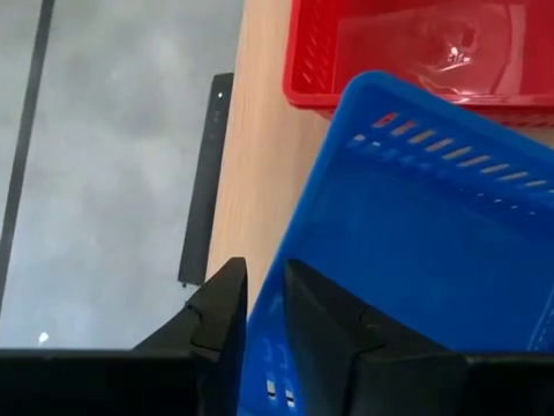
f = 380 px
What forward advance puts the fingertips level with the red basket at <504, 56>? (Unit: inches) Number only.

4.8

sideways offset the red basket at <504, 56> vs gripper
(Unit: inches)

right 5.3

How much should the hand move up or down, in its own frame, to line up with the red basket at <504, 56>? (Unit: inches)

up 2.6

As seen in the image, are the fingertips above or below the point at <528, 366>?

above

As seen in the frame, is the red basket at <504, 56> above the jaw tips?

yes

